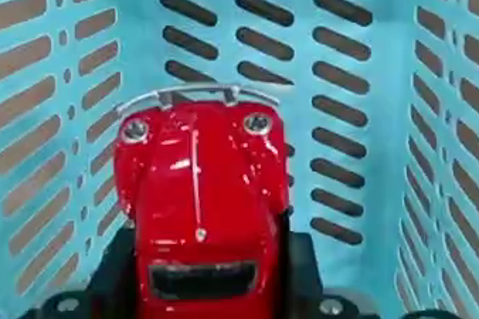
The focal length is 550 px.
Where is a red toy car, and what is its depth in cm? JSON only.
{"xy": [201, 175], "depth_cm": 13.6}
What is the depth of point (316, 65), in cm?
34.2
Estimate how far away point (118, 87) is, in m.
0.331
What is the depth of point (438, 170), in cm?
27.3
